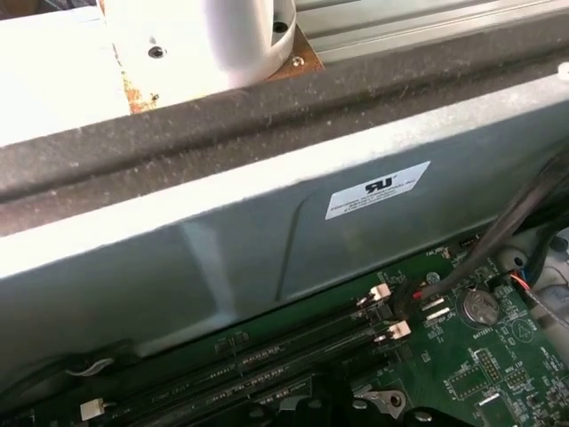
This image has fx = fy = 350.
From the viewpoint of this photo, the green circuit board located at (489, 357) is 18.6 cm away.
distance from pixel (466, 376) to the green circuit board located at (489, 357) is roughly 1.8 cm
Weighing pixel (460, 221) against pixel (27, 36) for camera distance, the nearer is pixel (460, 221).
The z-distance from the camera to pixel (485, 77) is 6.3 cm.
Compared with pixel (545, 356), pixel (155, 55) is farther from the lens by 6.5 cm.
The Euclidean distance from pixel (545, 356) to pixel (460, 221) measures 8.8 cm.
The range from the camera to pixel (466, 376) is 18.1 cm.
